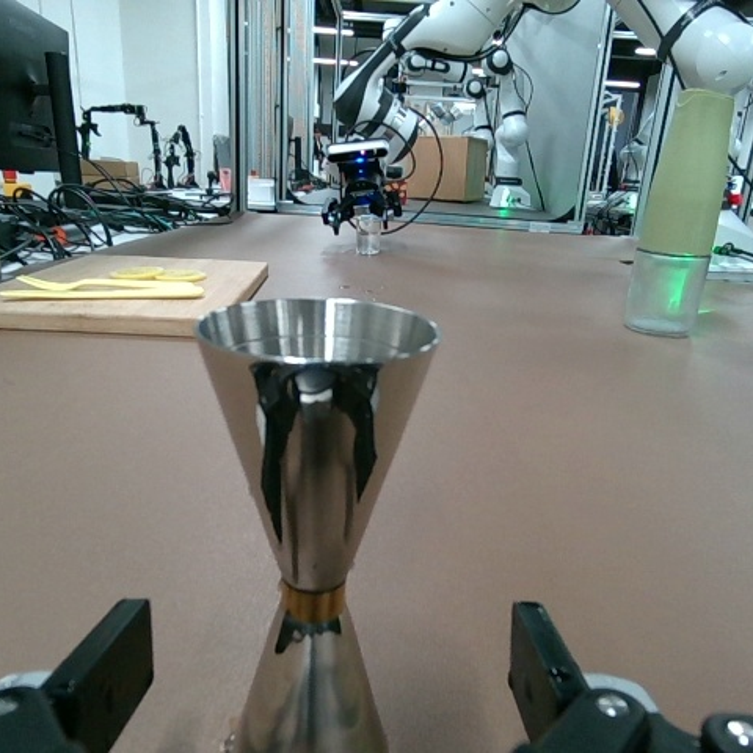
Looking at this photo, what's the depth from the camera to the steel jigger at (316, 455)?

0.107 m

